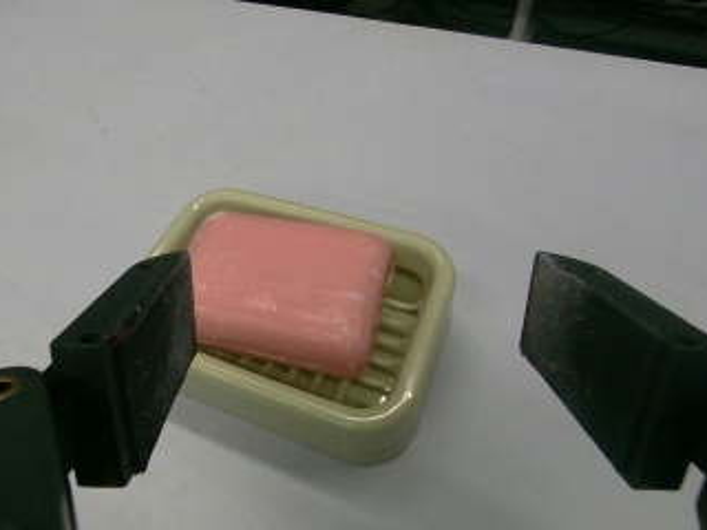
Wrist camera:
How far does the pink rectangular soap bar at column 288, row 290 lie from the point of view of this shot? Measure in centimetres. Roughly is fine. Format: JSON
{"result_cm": 17}
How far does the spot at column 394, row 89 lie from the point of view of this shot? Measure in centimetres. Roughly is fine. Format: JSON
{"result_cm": 31}
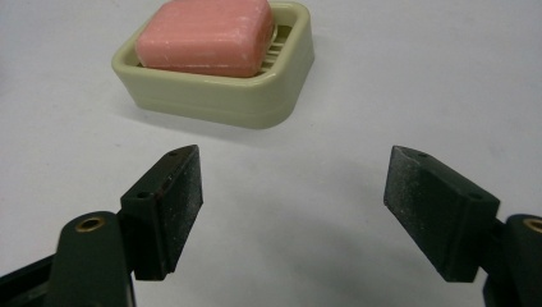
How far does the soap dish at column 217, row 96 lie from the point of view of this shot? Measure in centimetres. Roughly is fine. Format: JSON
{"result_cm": 16}
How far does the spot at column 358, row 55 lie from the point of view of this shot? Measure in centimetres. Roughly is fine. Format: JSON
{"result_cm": 19}
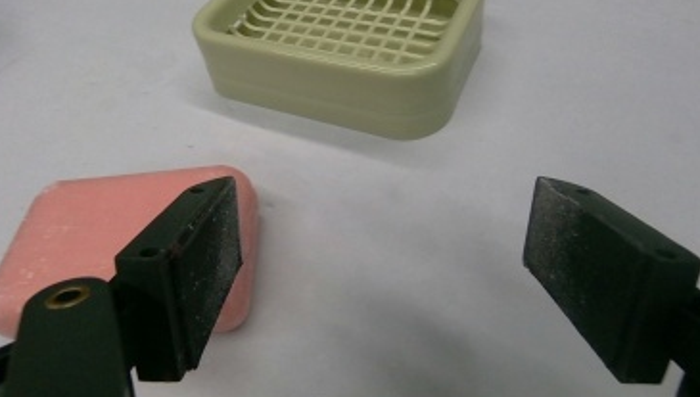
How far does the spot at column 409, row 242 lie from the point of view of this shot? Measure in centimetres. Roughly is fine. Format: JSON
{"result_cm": 15}
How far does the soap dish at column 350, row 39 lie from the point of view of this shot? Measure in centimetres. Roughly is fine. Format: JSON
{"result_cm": 20}
